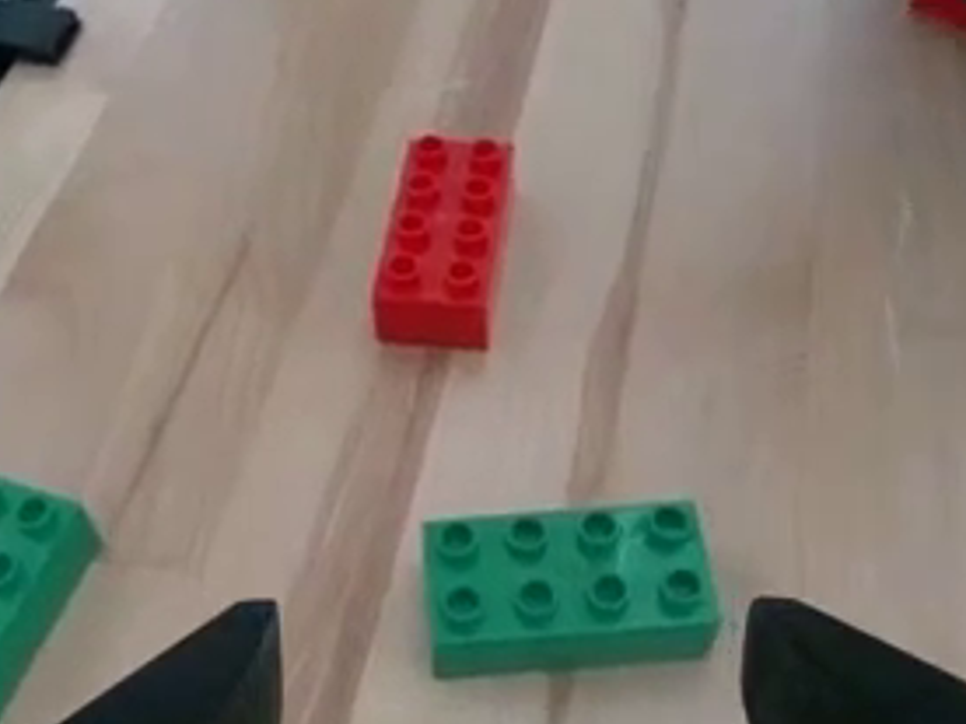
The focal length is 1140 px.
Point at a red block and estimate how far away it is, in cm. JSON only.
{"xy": [439, 250], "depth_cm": 31.1}
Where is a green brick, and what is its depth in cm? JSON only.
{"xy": [572, 589], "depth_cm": 25.0}
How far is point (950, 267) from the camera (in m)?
0.316
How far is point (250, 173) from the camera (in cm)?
36.1
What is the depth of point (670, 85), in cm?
36.8
